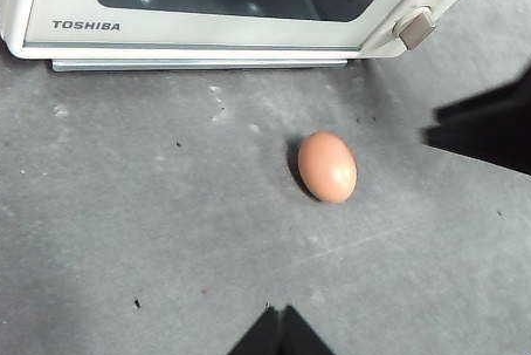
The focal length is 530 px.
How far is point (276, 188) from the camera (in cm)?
41.4
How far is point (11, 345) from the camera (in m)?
0.27
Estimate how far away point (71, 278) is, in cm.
30.3
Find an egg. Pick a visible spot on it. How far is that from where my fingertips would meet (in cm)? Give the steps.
Where the fingertips would meet: pixel (285, 320), depth ≈ 12.3 cm
Egg: pixel (325, 157), depth ≈ 41.4 cm
Ahead = object depth - fingertip depth = 41.4 - 12.3 = 29.1 cm
Right of the fingertips ≈ 3.4 cm
Down from the fingertips ≈ -5.7 cm
Distance = √(ahead² + right² + down²) = √(29.1² + 3.4² + (-5.7)²) = 29.8 cm
